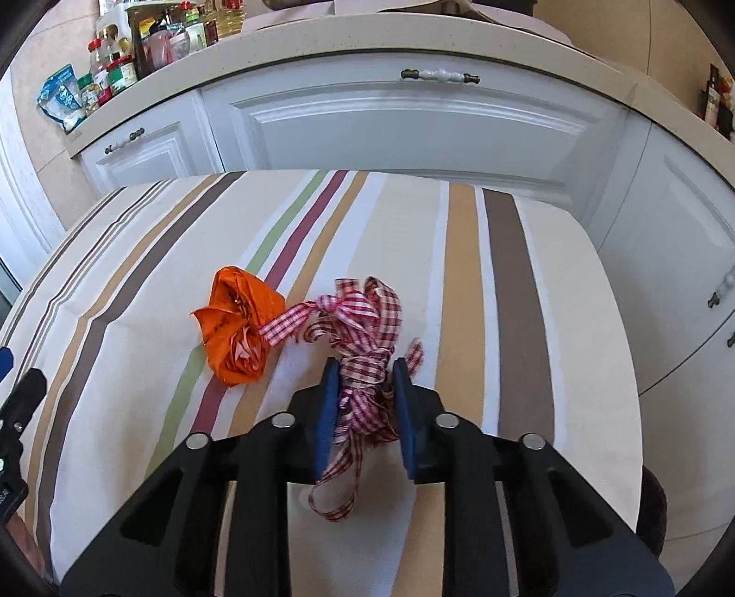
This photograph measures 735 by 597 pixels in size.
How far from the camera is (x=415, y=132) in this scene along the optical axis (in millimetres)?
408

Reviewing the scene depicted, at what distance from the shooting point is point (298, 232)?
20.4 centimetres

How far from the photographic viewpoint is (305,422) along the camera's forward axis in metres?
0.08

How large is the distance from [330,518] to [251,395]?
0.07m

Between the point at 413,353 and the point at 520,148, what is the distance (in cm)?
48.0

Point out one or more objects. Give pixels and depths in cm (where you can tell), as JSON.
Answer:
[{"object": "counter", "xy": [528, 53]}, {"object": "wrapper", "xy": [239, 329], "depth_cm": 11.7}, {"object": "ribbon", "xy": [367, 350], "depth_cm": 11.6}]

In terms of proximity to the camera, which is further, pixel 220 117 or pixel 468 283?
pixel 220 117

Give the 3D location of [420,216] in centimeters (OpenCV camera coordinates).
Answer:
(4.0, -6.2, 20.8)

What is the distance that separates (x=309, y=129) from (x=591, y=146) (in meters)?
0.54

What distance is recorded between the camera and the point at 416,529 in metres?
0.09

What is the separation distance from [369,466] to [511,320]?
106mm

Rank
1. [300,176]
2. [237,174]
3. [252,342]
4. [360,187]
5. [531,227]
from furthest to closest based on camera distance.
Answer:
[237,174], [300,176], [360,187], [531,227], [252,342]

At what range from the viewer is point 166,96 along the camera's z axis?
30.2 cm

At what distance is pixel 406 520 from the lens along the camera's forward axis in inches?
3.44

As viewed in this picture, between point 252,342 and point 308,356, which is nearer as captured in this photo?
point 252,342

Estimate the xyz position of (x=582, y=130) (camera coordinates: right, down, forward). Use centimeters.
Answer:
(40.6, -31.5, 35.1)

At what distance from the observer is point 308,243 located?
19.4 cm

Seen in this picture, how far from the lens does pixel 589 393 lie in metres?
0.11
